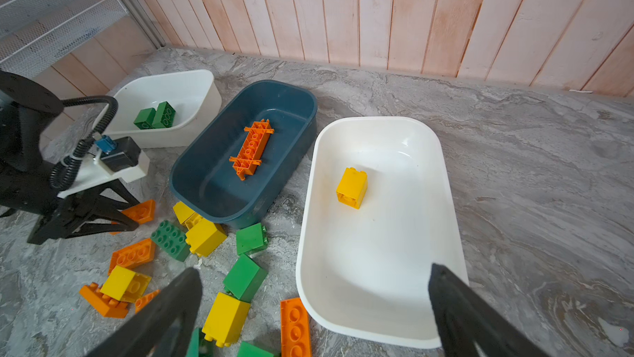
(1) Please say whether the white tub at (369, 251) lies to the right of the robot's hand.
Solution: Yes.
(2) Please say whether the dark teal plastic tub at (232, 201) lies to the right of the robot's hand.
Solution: No.
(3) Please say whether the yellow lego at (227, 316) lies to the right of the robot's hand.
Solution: No.
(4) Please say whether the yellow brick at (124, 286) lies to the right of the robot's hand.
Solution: No.
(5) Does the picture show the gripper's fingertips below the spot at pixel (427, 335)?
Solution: No.
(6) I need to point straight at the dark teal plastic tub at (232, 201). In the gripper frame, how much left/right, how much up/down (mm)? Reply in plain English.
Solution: The alignment correction needed for the dark teal plastic tub at (232, 201) in gripper coordinates is 128 millimeters left and 163 millimeters down.
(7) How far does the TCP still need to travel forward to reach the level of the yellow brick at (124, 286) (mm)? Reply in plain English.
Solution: The approach depth from the fingertips to the yellow brick at (124, 286) is about 139 millimeters.
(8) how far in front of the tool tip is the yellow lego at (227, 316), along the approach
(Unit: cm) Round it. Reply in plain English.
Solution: Measured along the approach axis, the fingertips are short of the yellow lego at (227, 316) by 10 centimeters.
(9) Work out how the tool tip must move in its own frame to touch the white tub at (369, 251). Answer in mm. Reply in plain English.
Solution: The fingertips will meet the white tub at (369, 251) after a gripper-frame move of 76 millimeters right, 163 millimeters down and 150 millimeters forward.
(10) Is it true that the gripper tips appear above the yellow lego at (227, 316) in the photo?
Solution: Yes.
